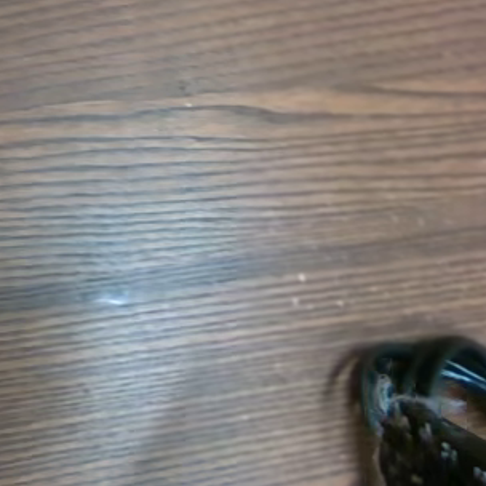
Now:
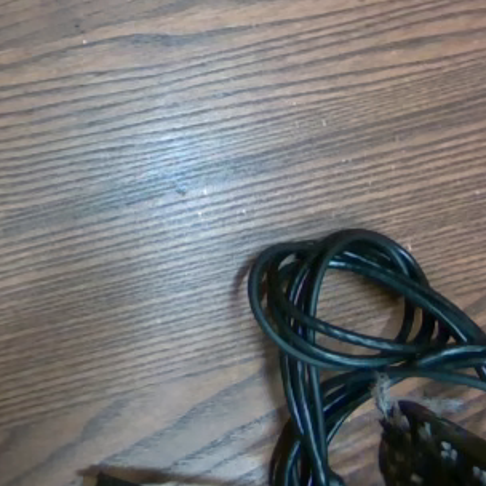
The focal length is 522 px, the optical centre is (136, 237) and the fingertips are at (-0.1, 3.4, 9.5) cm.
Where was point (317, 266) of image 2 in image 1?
[429, 372]
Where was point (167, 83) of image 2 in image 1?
[268, 159]
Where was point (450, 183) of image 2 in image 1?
out of view
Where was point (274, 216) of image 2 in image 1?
[370, 313]
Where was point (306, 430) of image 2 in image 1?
out of view
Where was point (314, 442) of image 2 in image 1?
out of view
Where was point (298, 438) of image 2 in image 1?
out of view
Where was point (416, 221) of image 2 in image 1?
out of view
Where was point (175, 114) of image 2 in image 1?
[274, 192]
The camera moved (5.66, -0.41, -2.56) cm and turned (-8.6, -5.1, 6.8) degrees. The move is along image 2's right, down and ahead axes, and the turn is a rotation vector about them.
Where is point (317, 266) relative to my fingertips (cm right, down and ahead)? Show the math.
Same point in image 1: (429, 372)
Lens distortion: small
Corrected for the turn = (429, 372) rotated by (8.6, 5.1, -6.8) degrees = (496, 257)
Shift in x = 496 − 317 = 179 px
Pixels from centre = 496 − 136 = 360 px
Depth = (focal length × move right − pixels from centre × move ahead) / shift = (522 × 5.66 − 360 × (-2.56)) / 179 = (2954.52 − (-921.6)) / 179 = 3876.12 / 179 = 21.7 cm
Right of the camera = (x − centre x) × depth / focal length = (317 − 136) × 21.7 / 522 = 7.5 cm
Down from the camera = (y − centre y) × depth / focal length = (266 − 237) × 21.7 / 522 = 1.2 cm
Offset = (right, down, depth) − fingertips = (7.5, 1.2, 21.7) − (-0.1, 3.4, 9.5) = (7.6, -2.2, 12.2) cm
Between the fingers? no
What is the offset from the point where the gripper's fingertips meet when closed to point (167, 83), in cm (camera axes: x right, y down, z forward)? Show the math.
Same point in image 1: (268, 159)
Lens distortion: small
Corrected for the turn = (268, 159) rotated by (8.6, 5.1, -6.8) degrees = (309, 54)
Shift in x = 309 − 167 = 142 px
Pixels from centre = 309 − 136 = 173 px
Depth = (focal length × move right − pixels from centre × move ahead) / shift = (522 × 5.66 − 173 × (-2.56)) / 142 = (2954.52 − (-442.88)) / 142 = 3397.4 / 142 = 23.9 cm
Right of the camera = (x − centre x) × depth / focal length = (167 − 136) × 23.9 / 522 = 1.4 cm
Down from the camera = (y − centre y) × depth / focal length = (83 − 237) × 23.9 / 522 = -7.1 cm
Offset = (right, down, depth) − fingertips = (1.4, -7.1, 23.9) − (-0.1, 3.4, 9.5) = (1.5, -10.5, 14.4) cm
Between the fingers? no
